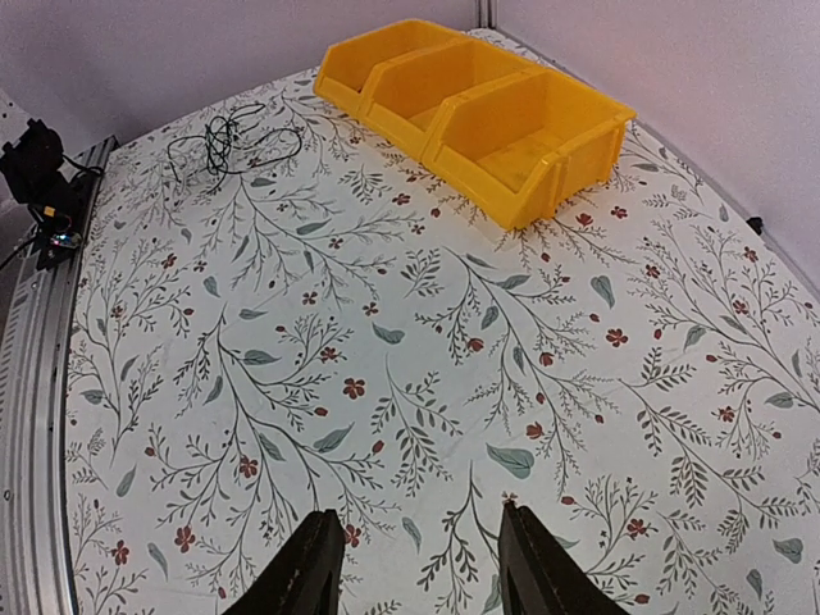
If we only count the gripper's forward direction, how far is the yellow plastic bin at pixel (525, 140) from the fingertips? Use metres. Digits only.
0.425
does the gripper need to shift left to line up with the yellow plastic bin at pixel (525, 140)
Nope
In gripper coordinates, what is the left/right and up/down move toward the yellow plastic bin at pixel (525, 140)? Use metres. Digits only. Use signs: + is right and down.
(0.128, -0.061)
